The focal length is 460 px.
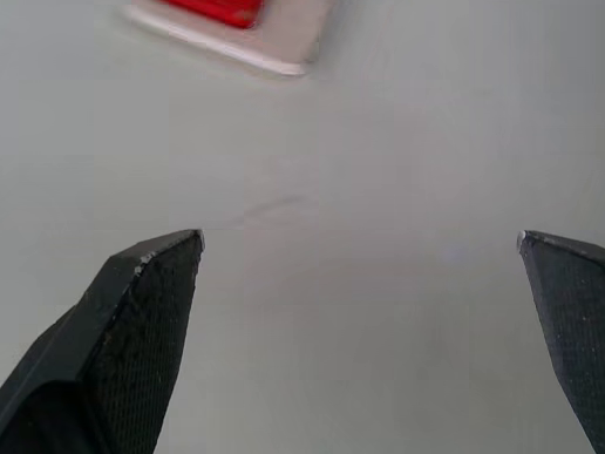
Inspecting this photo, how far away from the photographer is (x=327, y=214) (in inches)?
4.96

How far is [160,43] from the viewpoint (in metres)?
0.138

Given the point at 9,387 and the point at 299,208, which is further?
the point at 299,208

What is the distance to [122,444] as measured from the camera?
0.066m

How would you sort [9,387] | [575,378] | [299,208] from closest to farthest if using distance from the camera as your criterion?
[9,387]
[575,378]
[299,208]

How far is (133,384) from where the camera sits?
0.068 m

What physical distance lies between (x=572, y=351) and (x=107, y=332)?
0.077 m

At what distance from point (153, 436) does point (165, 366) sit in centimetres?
1.1

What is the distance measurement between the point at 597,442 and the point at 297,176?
0.090 meters

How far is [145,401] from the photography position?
0.237ft

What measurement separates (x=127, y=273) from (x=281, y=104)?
80mm

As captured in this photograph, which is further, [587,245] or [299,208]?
[299,208]

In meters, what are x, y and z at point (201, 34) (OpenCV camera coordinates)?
(-0.030, -0.058, 0.137)

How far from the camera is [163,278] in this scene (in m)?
0.079

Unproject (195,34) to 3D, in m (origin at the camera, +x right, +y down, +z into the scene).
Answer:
(-0.032, -0.058, 0.137)

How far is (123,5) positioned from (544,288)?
0.454 feet

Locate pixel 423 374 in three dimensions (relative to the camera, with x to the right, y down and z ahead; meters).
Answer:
(0.024, 0.029, 0.090)

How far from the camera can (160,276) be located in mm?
78

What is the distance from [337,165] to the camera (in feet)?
0.431

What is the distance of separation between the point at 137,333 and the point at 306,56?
98 millimetres

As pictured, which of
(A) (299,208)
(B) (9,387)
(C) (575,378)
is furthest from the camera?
(A) (299,208)

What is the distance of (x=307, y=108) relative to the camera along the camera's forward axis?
135 millimetres

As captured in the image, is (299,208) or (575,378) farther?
(299,208)
